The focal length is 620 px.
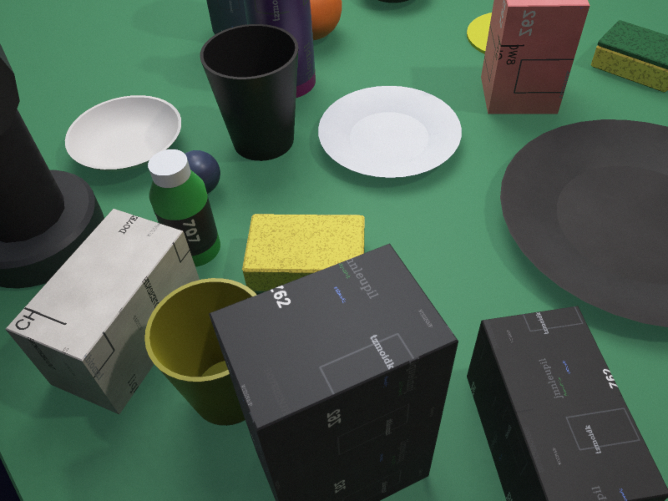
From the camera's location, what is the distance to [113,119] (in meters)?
0.66

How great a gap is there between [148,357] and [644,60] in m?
0.59

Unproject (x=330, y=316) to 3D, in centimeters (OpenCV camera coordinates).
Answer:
(-0.2, 3.2, 29.3)

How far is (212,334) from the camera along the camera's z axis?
1.477 feet

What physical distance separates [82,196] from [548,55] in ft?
1.51

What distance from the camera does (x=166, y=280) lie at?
18.03 inches

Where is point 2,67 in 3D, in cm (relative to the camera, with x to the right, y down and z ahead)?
(-21.7, -12.0, 40.4)

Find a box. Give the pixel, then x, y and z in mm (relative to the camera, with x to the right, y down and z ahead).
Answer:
[104,309], at (-155, 40, 416)

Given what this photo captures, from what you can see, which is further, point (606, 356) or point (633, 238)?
point (633, 238)

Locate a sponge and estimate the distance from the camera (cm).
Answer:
(298, 246), 50.2 cm

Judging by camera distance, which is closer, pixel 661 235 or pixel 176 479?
pixel 176 479

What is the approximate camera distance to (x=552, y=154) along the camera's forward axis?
595mm

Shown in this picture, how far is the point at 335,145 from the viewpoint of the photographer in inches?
24.28

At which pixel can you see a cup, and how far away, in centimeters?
[196,346], 44.8 centimeters

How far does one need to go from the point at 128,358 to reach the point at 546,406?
28.3cm

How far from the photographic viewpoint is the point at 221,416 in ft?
1.39

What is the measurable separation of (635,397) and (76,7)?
32.29 inches

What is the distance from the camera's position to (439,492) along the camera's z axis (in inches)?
16.04

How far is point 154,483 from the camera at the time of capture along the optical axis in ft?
1.37
